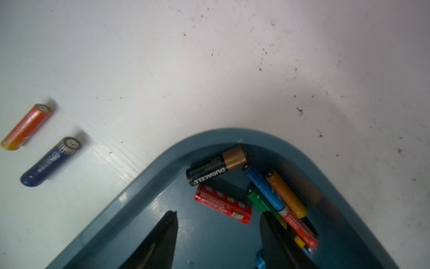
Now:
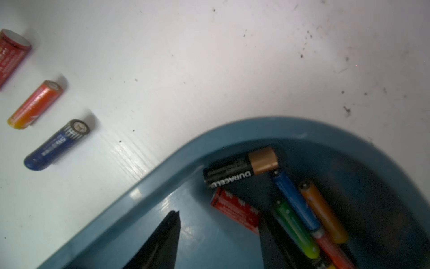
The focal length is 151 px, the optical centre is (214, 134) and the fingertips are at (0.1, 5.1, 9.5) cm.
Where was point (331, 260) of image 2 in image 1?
[295, 232]
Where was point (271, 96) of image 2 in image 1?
[238, 103]
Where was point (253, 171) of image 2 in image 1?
[227, 167]
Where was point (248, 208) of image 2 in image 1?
[225, 198]
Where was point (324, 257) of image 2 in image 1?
[290, 230]
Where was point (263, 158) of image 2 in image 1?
[234, 156]
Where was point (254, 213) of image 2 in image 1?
[231, 202]
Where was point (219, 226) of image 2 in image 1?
[204, 216]
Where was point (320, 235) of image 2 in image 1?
[285, 213]
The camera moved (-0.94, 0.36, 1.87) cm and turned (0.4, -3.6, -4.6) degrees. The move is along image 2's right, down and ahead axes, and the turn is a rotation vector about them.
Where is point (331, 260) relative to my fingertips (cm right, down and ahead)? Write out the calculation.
In image 1: (295, 232)
Lens distortion: small
With the camera's turn undone = (295, 232) rotated by (-0.4, 3.6, 4.6) degrees = (299, 244)
Parallax in x = 299 - 331 = -32 px
Pixels from centre = 299 - 214 = 85 px
Depth = (focal length · move right - pixels from centre · move ahead) / parallax = (151 · (-0.94) - 85 · 1.87) / (-32) = (-141.94 - 158.95) / (-32) = -300.89 / (-32) = 9.4 cm
Right of the camera ≈ 7.3 cm
Down from the camera ≈ 7.4 cm
From the fingertips = (right, down, depth) - fingertips = (7.3, 7.4, 9.4) - (0.1, 5.1, 9.5) = (7.2, 2.3, -0.1) cm
If I closed now, would that point be between the fingertips? no
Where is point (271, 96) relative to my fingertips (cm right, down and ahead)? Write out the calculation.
In image 1: (238, 103)
Lens distortion: small
With the camera's turn undone = (238, 103) rotated by (-0.4, 3.6, 4.6) degrees = (250, 106)
Parallax in x = 250 - 271 = -21 px
Pixels from centre = 250 - 214 = 36 px
Depth = (focal length · move right - pixels from centre · move ahead) / parallax = (151 · (-0.94) - 36 · 1.87) / (-21) = (-141.94 - 67.32) / (-21) = -209.26 / (-21) = 10.0 cm
Right of the camera ≈ 3.8 cm
Down from the camera ≈ -2.3 cm
From the fingertips = (right, down, depth) - fingertips = (3.8, -2.3, 10.0) - (0.1, 5.1, 9.5) = (3.7, -7.4, 0.5) cm
If I closed now, would that point be between the fingertips? no
